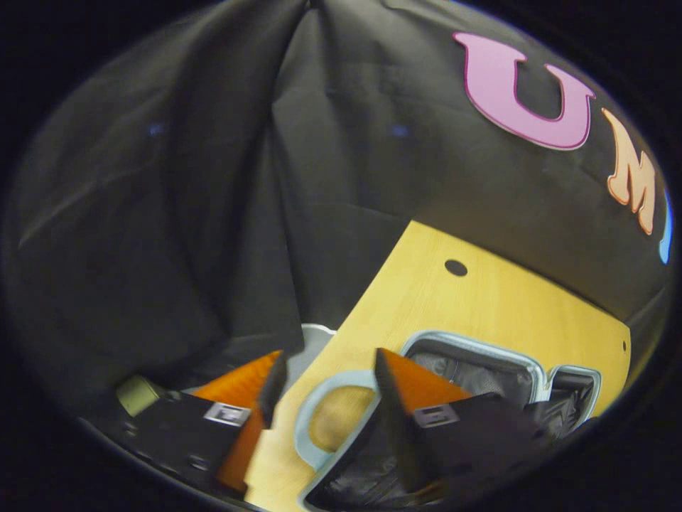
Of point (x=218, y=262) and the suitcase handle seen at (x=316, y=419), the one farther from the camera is point (x=218, y=262).
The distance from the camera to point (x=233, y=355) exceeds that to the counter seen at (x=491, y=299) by 10.9 in.
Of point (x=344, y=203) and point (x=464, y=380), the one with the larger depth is point (x=344, y=203).
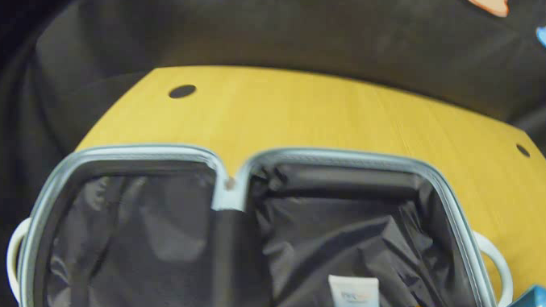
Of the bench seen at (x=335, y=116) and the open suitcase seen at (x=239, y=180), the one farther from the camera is the bench.
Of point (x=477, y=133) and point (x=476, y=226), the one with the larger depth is point (x=477, y=133).
